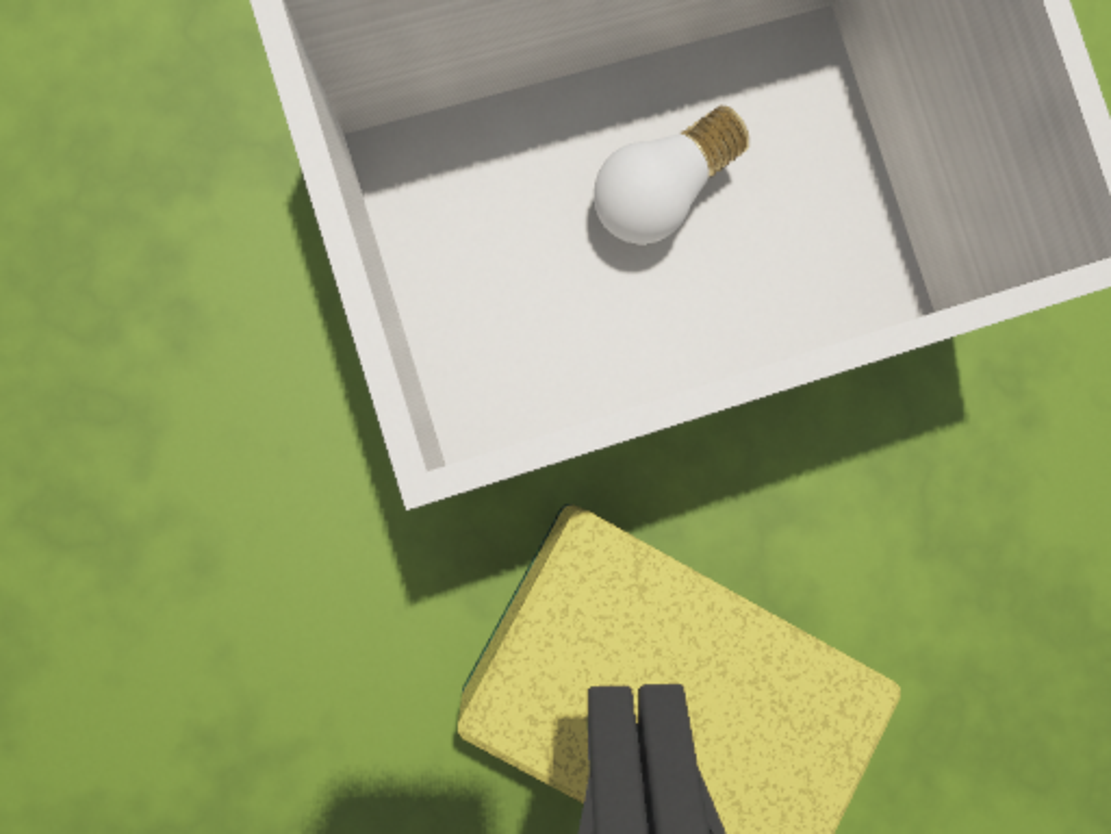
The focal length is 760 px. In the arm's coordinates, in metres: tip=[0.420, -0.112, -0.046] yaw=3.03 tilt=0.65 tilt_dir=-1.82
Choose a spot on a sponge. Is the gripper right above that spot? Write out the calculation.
Sponge: at (673, 626)
Where the gripper would land, going straight down: (606, 666)
Error right in the picture ≈ 0.015 m
Error up in the picture ≈ 0.008 m
Picture right, in the arm's axes = (cos(yaw), sin(yaw)) = (cos(3.03), sin(3.03)) = (-0.994, 0.111)
Picture up, in the arm's axes = (-sin(yaw), cos(yaw)) = (-0.111, -0.994)
Move = error right · picture right + error up · picture up = 0.015 · (-0.994, 0.111) + 0.008 · (-0.111, -0.994) = (-0.016, -0.006) m
New position = tip + move = (0.420, -0.112) + (-0.016, -0.006) = (0.404, -0.118) m
Distance to move = √((-0.016)² + (-0.006)²) = 0.017 m
Lined up (within 0.02 m)? 0.017 < 0.02, so yes
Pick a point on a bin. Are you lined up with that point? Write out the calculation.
Bin: at (769, 259)
Where the gripper would land, going straight down: (606, 666)
Error right in the picture ≈ 0.052 m
Error up in the picture ≈ 0.098 m
Picture right, in the arm's axes = (cos(yaw), sin(yaw)) = (cos(3.03), sin(3.03)) = (-0.994, 0.111)
Picture up, in the arm's axes = (-sin(yaw), cos(yaw)) = (-0.111, -0.994)
Move = error right · picture right + error up · picture up = 0.052 · (-0.994, 0.111) + 0.098 · (-0.111, -0.994) = (-0.063, -0.092) m
New position = tip + move = (0.420, -0.112) + (-0.063, -0.092) = (0.357, -0.204) m
Distance to move = √((-0.063)² + (-0.092)²) = 0.112 m
Lined up (within 0.02 m)? 0.112 ≥ 0.02, so no
